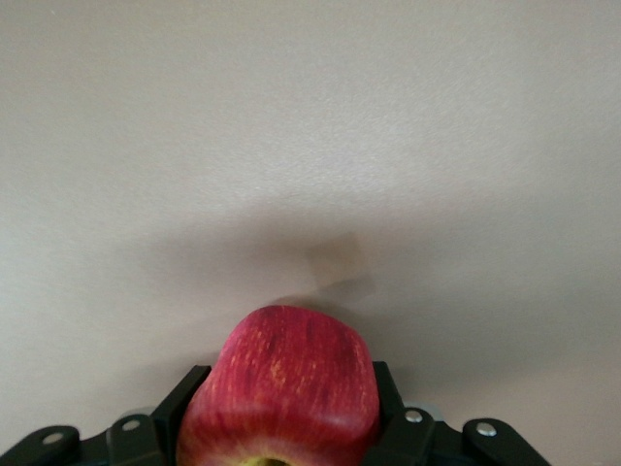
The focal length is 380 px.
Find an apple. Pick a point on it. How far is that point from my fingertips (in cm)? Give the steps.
Where the fingertips would meet: at (289, 379), depth ≈ 16.4 cm
Apple: at (287, 397), depth ≈ 10.0 cm
Forward = object depth - fingertip depth = 10.0 - 16.4 = -6.4 cm
Right of the fingertips ≈ 0.3 cm
Down from the fingertips ≈ -1.9 cm
Distance = √(forward² + right² + down²) = √((-6.4)² + 0.3² + (-1.9)²) = 6.7 cm
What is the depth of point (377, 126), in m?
0.150
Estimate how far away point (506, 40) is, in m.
0.146
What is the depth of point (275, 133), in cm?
15.1
